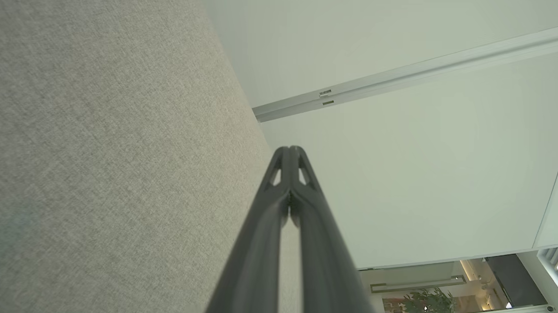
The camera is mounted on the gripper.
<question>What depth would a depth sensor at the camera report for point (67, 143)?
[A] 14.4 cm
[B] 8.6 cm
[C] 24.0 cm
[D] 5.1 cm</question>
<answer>A</answer>
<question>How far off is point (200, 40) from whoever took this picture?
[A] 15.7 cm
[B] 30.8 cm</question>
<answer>B</answer>
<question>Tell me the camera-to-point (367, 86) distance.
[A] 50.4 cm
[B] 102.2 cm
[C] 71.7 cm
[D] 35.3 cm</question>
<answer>C</answer>
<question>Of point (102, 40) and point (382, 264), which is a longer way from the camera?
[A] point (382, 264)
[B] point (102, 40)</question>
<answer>A</answer>
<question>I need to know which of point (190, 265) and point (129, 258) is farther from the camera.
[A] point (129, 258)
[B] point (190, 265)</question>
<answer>B</answer>
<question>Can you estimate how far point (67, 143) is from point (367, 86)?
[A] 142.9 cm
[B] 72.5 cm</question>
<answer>B</answer>
